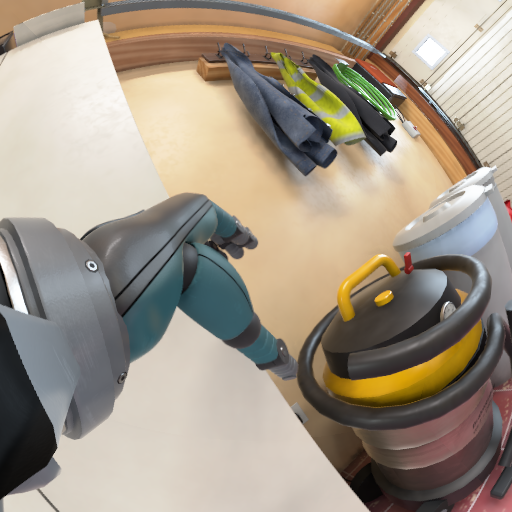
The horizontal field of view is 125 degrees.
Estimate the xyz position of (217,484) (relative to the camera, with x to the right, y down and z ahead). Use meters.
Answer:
(-0.045, 0.265, 0.178)

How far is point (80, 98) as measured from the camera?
0.28 m

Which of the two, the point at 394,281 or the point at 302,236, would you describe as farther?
the point at 302,236

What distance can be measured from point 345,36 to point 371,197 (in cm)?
158.7

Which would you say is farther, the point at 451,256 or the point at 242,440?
the point at 451,256

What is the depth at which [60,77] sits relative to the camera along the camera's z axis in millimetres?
275

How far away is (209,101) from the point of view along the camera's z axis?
908 millimetres

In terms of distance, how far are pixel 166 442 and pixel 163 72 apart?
1414 mm

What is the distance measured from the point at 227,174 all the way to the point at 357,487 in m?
1.08

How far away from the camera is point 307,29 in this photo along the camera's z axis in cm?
161.2

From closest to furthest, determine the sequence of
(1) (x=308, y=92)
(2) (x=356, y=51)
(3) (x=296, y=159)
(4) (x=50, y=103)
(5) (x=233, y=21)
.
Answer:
(4) (x=50, y=103), (3) (x=296, y=159), (1) (x=308, y=92), (5) (x=233, y=21), (2) (x=356, y=51)

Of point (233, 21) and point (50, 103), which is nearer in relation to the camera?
point (50, 103)

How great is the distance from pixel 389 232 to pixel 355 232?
0.812 feet

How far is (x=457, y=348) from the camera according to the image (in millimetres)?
227

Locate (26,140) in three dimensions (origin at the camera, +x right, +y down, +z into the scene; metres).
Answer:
(-0.379, -0.191, 0.220)

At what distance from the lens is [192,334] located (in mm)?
235

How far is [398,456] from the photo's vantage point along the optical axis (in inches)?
10.30

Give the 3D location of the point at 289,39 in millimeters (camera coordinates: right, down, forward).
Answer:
(319, -2062, 1551)

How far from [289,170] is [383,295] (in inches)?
27.75

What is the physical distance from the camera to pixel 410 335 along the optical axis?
0.26 meters

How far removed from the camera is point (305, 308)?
72.6cm

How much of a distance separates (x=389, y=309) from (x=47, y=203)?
0.51 m

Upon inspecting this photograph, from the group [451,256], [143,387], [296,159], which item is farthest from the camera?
[296,159]
